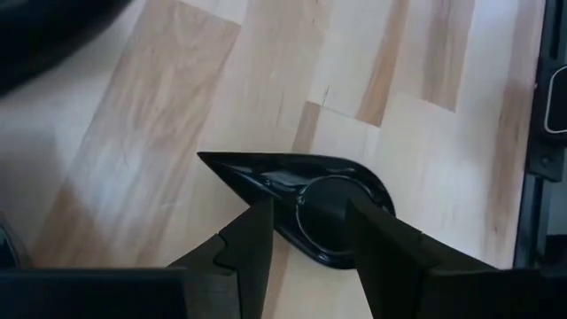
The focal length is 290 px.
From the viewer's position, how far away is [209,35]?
0.14m

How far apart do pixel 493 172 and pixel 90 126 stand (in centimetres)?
21.2

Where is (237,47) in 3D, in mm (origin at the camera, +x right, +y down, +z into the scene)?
(-24, -58, 144)

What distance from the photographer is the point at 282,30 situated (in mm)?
151

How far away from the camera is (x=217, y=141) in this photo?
136 millimetres

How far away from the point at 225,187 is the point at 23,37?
102 mm

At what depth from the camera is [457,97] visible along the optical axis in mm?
169

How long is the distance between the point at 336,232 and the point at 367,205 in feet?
0.13

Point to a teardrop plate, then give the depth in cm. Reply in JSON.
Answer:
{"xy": [265, 173], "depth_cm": 12.2}

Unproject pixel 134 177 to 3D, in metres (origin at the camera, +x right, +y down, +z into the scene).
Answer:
(-0.067, 0.007, 0.126)

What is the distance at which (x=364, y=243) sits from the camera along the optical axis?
0.285 feet

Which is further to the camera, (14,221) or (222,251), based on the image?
(14,221)

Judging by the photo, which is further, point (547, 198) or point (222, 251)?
point (547, 198)

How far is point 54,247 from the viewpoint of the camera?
11.5 cm

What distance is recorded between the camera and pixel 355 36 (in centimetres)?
16.0

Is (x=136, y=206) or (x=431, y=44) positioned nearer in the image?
(x=136, y=206)

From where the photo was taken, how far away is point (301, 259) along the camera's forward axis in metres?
0.14

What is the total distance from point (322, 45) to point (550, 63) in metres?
0.16
